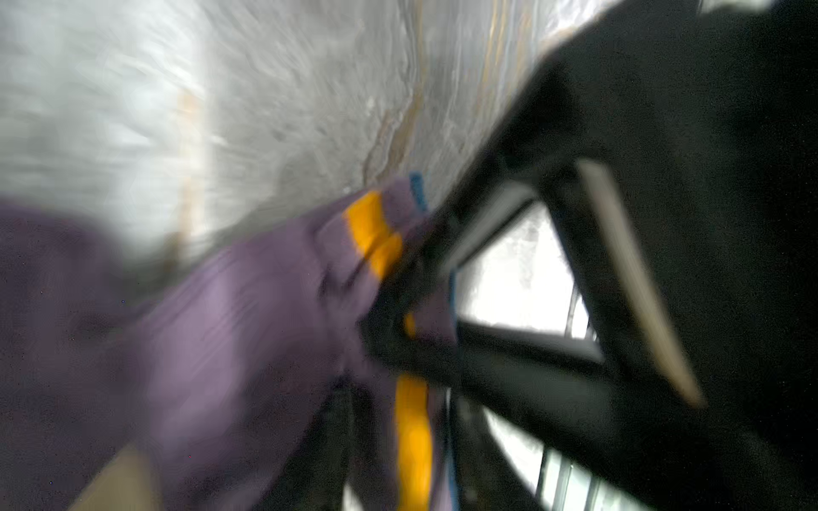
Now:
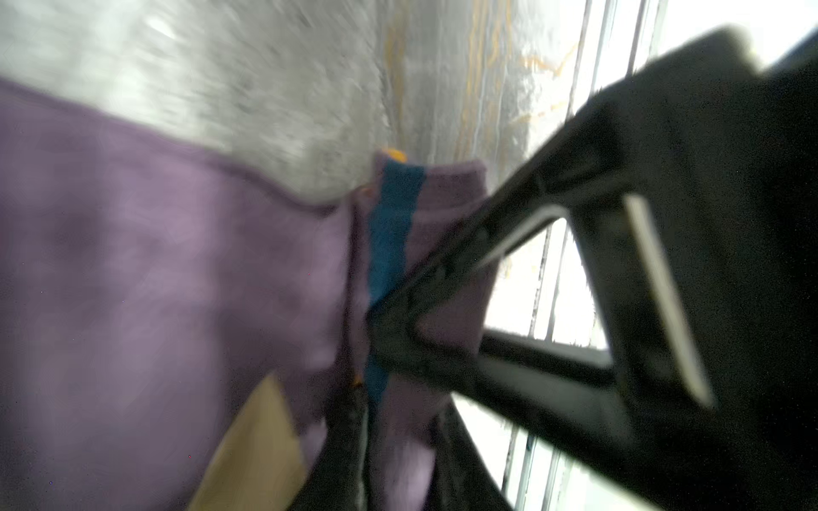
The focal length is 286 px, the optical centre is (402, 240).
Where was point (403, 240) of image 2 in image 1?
moved
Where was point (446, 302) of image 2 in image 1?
moved
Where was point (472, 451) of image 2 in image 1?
on the gripper
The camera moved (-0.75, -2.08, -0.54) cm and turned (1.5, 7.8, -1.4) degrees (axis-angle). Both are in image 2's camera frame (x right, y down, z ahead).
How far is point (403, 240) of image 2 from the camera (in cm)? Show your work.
Match in image 1: it moved, so can't triangulate
Estimated depth ≈ 8.7 cm
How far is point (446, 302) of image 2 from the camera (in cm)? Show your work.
Match in image 1: it moved, so can't triangulate
Estimated depth ≈ 8.3 cm
